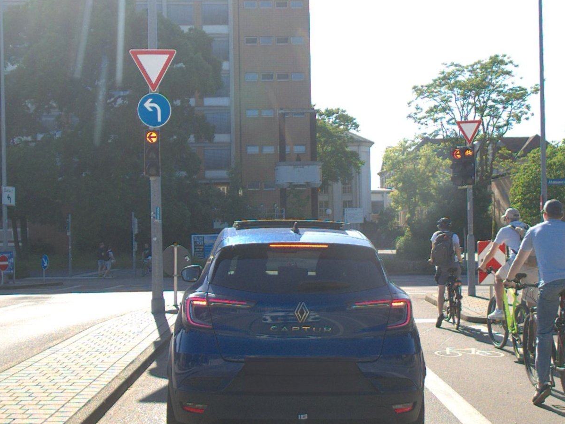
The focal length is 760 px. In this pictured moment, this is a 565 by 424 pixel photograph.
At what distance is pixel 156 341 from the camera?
10.1 metres

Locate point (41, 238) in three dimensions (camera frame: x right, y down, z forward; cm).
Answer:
(-2079, 222, 6610)

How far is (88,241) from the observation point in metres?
51.7

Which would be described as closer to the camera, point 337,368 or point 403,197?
point 337,368

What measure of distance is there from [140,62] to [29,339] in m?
5.23

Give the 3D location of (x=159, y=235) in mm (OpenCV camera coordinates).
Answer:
(-9554, 1759, 59183)

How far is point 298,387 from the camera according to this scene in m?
4.79

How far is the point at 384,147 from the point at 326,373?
74.9m

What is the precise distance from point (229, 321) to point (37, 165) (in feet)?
153

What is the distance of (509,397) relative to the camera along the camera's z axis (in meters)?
7.16

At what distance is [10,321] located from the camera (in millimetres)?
14599

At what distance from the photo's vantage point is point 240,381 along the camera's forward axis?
4.83 metres

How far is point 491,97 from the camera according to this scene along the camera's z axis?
69969 mm

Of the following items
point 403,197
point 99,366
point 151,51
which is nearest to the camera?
point 99,366

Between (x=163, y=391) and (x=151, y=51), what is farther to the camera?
(x=151, y=51)

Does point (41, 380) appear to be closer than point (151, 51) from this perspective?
Yes

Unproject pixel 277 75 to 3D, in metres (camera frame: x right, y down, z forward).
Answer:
(-0.49, -13.60, 80.25)

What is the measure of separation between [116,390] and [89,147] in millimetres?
45774

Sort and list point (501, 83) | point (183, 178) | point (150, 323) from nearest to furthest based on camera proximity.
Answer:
point (150, 323) → point (183, 178) → point (501, 83)

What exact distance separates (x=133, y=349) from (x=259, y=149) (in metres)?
70.8

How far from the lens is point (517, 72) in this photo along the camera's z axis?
6712 centimetres

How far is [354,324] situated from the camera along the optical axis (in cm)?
487

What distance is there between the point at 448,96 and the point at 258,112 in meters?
19.6
